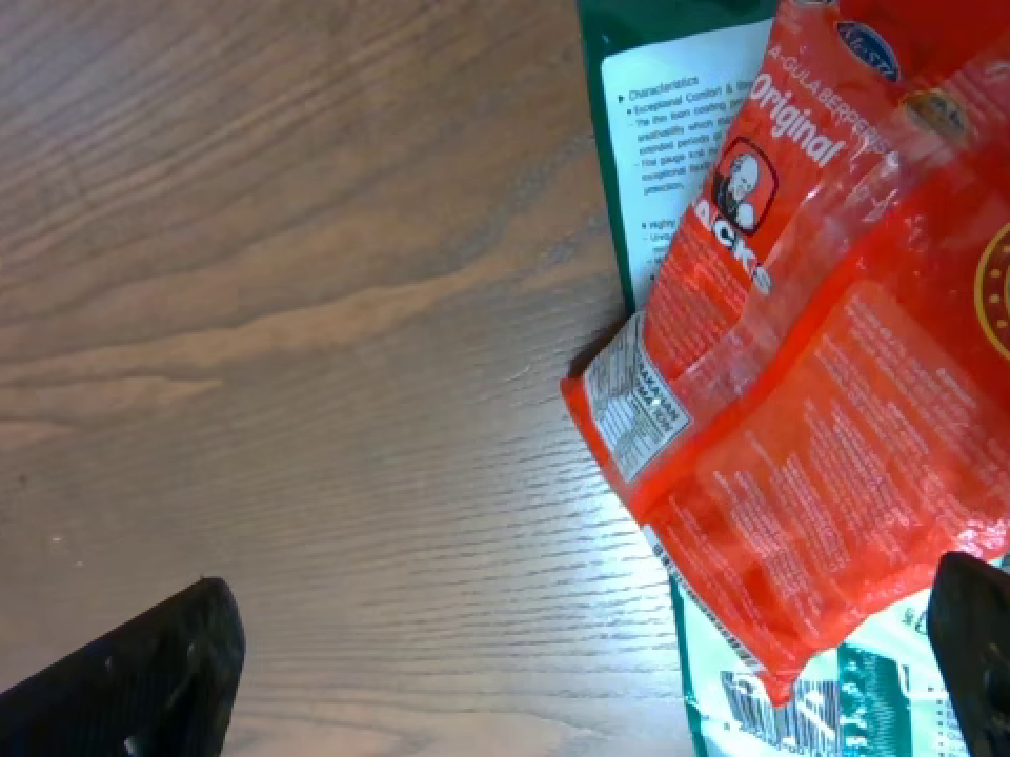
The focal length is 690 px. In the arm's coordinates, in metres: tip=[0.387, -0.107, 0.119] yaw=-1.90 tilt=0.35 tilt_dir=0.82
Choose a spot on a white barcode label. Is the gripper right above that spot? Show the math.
White barcode label: at (638, 411)
Going straight down, the gripper lands at: (664, 444)
Error right in the picture ≈ -0.008 m
Error up in the picture ≈ 0.006 m
Picture right, in the arm's axes = (cos(yaw), sin(yaw)) = (cos(-1.90), sin(-1.90)) = (-0.323, -0.946)
Picture up, in the arm's axes = (-sin(yaw), cos(yaw)) = (0.946, -0.323)
Move = error right × picture right + error up × picture up = -0.008 × (-0.323, -0.946) + 0.006 × (0.946, -0.323) = (0.008, 0.006) m
New position = tip + move = (0.387, -0.107) + (0.008, 0.006) = (0.395, -0.101) m
Length of the move = √(0.008² + 0.006²) = 0.010 m
Lined up (within 0.02 m)? 0.010 < 0.02, so yes
